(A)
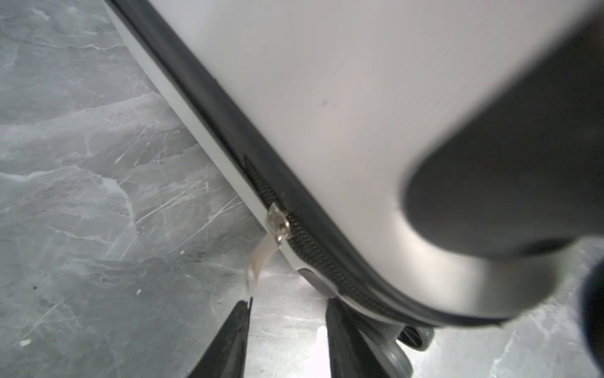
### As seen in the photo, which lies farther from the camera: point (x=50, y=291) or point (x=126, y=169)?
point (x=126, y=169)

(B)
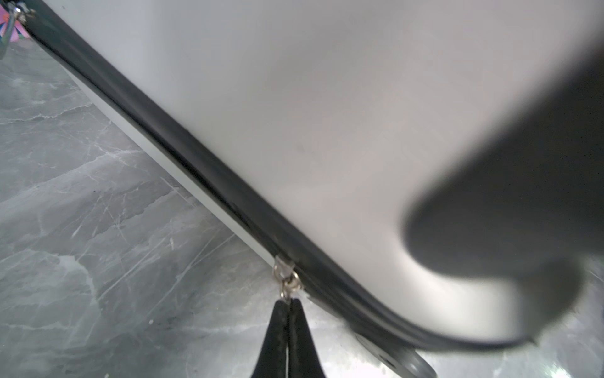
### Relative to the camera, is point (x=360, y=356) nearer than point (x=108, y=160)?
yes

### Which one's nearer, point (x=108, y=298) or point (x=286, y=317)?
point (x=286, y=317)

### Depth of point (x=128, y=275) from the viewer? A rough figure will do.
18 cm

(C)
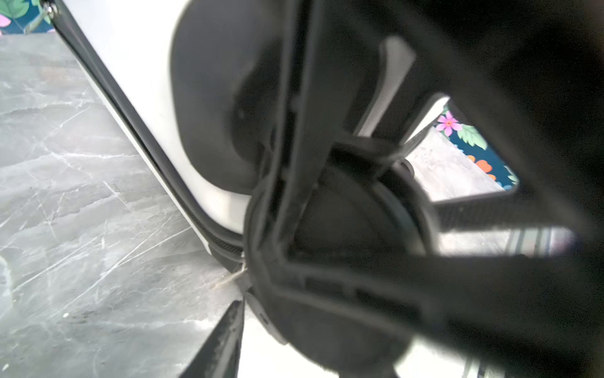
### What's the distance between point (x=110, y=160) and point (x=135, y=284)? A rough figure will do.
15 cm

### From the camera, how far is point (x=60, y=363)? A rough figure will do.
17 cm

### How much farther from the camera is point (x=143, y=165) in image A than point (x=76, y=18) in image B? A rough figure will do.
13 cm

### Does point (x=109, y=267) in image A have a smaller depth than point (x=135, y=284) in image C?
yes

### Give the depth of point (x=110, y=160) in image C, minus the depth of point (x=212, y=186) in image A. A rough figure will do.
5 cm

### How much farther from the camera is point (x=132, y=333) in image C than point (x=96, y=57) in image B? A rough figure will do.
11 cm

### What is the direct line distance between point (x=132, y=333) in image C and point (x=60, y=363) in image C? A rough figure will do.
5 cm

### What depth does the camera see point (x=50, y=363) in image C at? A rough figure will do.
17 cm

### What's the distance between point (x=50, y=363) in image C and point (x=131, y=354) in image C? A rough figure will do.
6 cm

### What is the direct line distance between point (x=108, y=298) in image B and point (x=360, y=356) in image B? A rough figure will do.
22 cm

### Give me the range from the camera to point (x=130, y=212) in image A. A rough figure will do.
19 cm

